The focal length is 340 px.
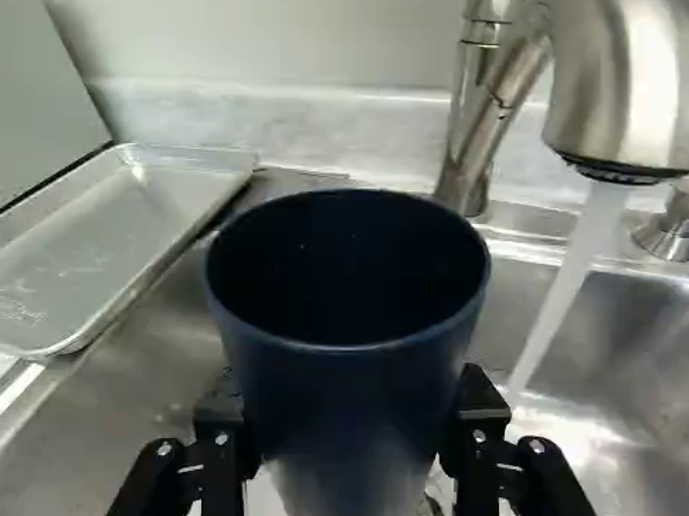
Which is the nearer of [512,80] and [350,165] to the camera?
[512,80]

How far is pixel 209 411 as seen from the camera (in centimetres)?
11.4

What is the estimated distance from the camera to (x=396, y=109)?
395 millimetres

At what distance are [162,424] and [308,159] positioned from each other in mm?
353

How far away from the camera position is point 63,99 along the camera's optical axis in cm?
42.4

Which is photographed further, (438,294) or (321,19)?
(321,19)

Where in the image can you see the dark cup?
(342, 377)

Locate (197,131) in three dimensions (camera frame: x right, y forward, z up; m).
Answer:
(-0.202, 0.482, 0.172)

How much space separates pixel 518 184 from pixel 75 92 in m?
0.55

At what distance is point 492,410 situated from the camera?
0.381 ft

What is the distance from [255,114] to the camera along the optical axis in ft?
1.46

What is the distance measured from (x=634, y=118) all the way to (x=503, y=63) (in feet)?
0.44

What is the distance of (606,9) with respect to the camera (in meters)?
0.11

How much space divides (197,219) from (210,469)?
0.945 ft

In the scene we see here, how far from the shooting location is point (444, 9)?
0.35m

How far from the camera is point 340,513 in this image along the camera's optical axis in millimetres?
107

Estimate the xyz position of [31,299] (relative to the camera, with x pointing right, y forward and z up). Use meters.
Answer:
(-0.284, 0.302, -0.038)

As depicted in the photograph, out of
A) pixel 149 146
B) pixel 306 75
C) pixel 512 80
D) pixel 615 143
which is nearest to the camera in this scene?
pixel 615 143
